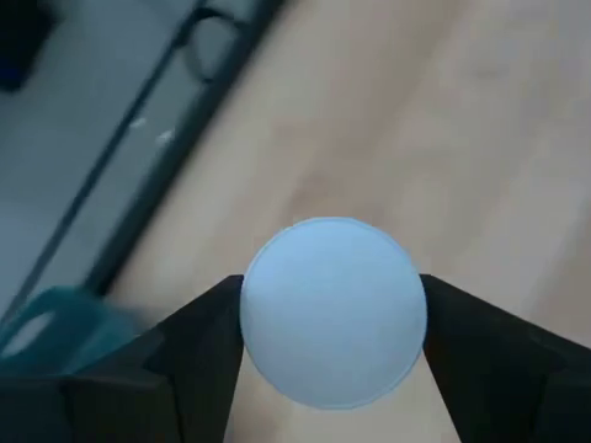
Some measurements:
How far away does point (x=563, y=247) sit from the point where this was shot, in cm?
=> I'd say 25.2cm.
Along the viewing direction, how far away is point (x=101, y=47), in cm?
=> I'd estimate 182.3cm.
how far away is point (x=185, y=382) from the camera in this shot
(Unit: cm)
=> Close to 6.4cm.
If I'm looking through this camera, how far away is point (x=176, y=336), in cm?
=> About 7.1cm from the camera.
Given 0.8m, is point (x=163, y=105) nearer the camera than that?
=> No
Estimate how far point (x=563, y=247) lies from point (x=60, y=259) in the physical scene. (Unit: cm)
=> That's roughly 173.8cm.
